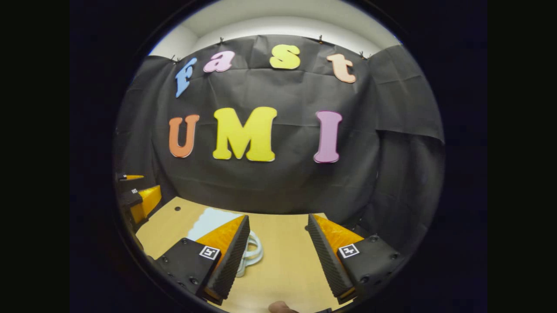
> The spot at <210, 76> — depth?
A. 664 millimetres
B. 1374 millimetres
A
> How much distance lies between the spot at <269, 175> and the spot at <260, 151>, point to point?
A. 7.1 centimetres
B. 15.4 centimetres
B
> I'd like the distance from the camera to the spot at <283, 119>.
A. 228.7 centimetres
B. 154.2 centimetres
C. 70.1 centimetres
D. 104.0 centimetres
C
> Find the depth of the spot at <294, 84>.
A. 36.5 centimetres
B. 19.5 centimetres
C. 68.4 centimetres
C
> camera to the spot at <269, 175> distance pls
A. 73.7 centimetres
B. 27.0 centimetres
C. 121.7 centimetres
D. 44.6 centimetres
A
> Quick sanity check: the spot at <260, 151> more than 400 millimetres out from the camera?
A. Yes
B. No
A
